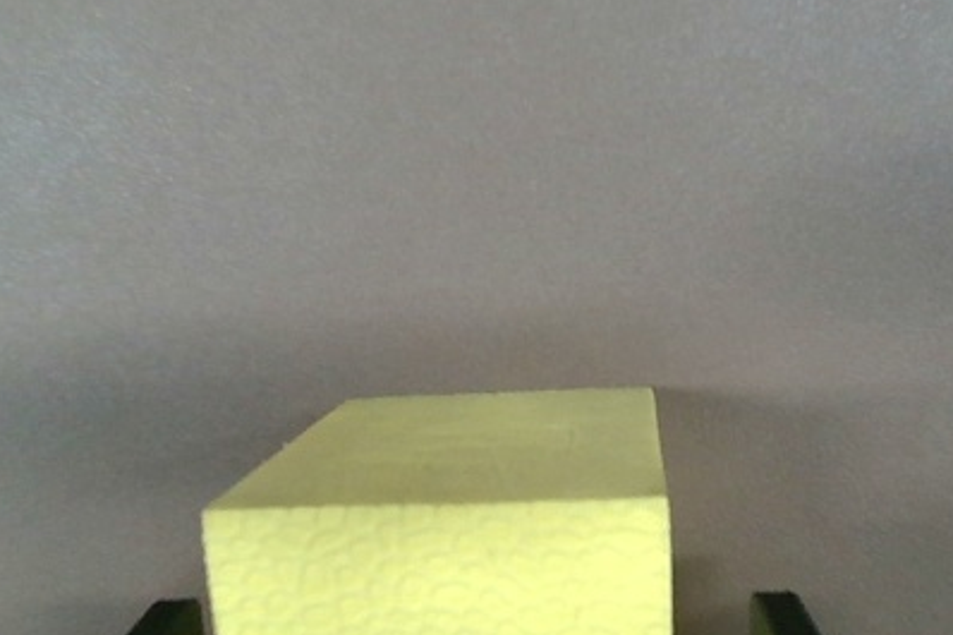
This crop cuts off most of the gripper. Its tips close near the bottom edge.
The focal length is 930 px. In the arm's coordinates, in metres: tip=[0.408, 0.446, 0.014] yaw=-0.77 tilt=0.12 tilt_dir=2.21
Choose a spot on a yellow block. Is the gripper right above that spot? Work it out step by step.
Yellow block: at (453, 614)
Spot straight below the gripper: (480, 609)
Gap right in the image ~ 0.006 m (as if seen from straight overhead; perspective puts the point's pixel left of the landing spot)
Gap up in the image ~ 0.023 m
Image right, in the arm's axes = (cos(yaw), sin(yaw)) = (cos(-0.77), sin(-0.77)) = (0.718, -0.696)
Image up, in the arm's axes = (-sin(yaw), cos(yaw)) = (0.696, 0.718)
Move = gap right * image right + gap up * image up = 0.006 * (0.718, -0.696) + 0.023 * (0.696, 0.718) = (0.020, 0.012) m
Goal = tip + move = (0.408, 0.446) + (0.020, 0.012) = (0.428, 0.458) m
Distance to move = sqrt(0.020**2 + 0.012**2) = 0.023 m
Lined up (within 0.02 m)? 0.023 >= 0.02, so no
